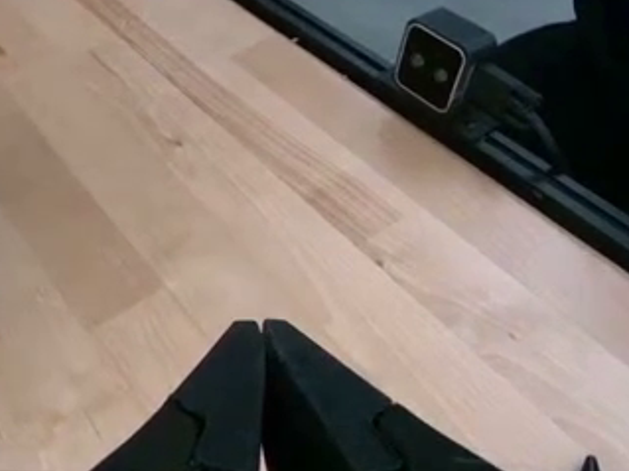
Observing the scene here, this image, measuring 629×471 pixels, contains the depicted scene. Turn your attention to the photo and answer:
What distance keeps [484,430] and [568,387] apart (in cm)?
4.5

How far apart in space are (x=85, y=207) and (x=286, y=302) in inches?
5.12

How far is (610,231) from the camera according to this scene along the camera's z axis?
35.2 cm

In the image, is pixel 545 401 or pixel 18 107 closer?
pixel 545 401

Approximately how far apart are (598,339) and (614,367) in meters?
0.014

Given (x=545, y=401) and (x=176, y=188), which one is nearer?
(x=545, y=401)

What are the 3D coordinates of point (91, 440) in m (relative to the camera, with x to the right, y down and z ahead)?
(-0.098, 0.090, 0.267)

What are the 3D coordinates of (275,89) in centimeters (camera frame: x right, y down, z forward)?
(-2.8, -9.6, 42.4)

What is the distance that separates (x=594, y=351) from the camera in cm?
31.4

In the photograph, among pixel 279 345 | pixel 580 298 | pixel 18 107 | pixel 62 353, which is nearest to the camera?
pixel 279 345

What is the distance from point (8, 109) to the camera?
40.1 centimetres

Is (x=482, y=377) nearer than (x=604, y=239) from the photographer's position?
Yes

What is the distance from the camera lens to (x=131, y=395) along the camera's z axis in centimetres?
28.2

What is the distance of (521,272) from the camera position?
1.115 feet

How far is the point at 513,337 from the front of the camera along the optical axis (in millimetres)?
315

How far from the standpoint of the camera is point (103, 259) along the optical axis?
0.329m

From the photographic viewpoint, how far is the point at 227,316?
31.2 centimetres

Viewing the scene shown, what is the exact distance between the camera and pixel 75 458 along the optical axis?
0.261 metres

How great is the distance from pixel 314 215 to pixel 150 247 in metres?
0.091

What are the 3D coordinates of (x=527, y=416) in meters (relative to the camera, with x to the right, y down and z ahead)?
(0.089, 0.078, 0.291)

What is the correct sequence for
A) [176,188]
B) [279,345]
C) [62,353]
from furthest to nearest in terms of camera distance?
[176,188] → [62,353] → [279,345]

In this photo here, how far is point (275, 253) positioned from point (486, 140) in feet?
0.474

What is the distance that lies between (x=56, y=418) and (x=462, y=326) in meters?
0.194
